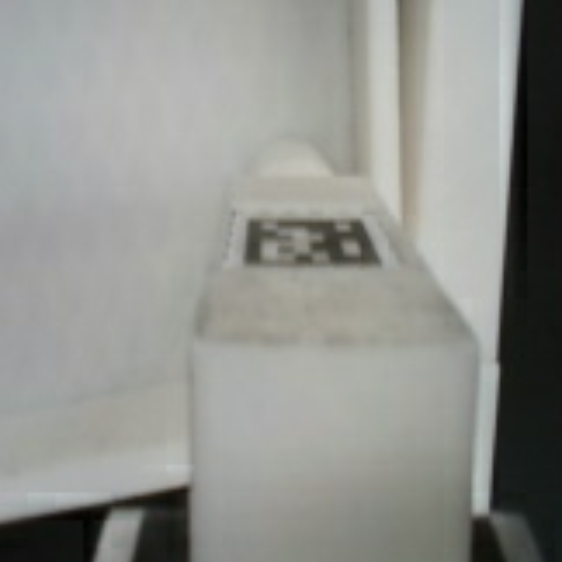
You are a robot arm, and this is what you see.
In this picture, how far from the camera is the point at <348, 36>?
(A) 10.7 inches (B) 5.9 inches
(B) 5.9 inches
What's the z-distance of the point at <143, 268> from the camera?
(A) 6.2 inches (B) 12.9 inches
(A) 6.2 inches
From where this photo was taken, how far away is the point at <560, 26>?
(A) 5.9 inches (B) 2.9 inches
(A) 5.9 inches
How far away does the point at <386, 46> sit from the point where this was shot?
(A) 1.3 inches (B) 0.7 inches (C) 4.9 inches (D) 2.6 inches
(C) 4.9 inches
